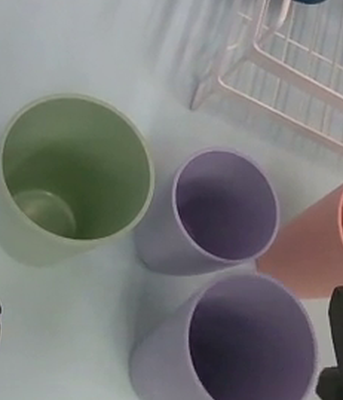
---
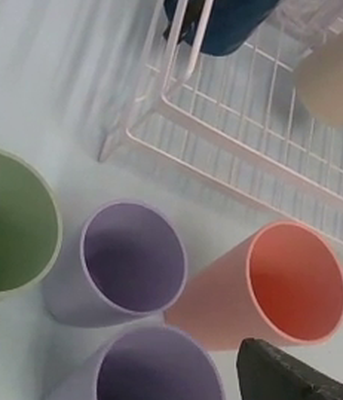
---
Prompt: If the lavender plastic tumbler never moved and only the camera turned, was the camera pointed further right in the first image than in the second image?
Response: No

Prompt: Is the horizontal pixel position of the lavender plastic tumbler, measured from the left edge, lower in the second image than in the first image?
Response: Yes

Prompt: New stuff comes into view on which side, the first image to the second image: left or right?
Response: Right

